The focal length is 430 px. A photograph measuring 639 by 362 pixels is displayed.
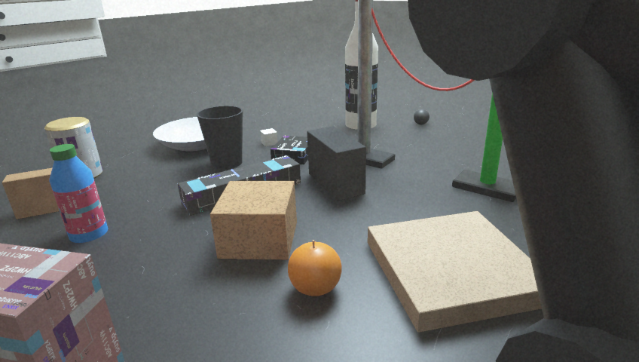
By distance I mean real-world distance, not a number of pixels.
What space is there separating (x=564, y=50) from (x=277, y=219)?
1.298ft

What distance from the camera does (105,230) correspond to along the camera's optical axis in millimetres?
649

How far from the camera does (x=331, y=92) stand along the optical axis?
1370 mm

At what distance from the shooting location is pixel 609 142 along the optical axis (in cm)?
20.5

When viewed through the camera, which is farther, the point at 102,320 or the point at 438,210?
the point at 438,210

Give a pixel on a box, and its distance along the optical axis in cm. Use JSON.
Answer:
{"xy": [454, 270], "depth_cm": 49.7}

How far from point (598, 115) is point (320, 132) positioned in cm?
57.9

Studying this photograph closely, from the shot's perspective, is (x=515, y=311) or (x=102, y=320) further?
(x=515, y=311)

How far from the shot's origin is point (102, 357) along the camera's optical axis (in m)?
0.34

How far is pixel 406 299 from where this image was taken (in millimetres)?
470

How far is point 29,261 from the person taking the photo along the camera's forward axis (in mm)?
309

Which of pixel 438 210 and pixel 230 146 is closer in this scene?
pixel 438 210

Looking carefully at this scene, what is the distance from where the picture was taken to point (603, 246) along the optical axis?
0.21m

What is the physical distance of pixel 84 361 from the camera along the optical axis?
1.038 ft

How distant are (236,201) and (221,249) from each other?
0.07m

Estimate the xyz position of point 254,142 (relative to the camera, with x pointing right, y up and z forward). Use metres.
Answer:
(-0.149, 0.089, 0.983)

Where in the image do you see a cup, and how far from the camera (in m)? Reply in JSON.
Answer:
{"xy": [222, 135], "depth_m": 0.809}

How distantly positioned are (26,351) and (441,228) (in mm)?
467

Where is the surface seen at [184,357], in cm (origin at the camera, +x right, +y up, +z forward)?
(-13.5, -17.6, 43.1)
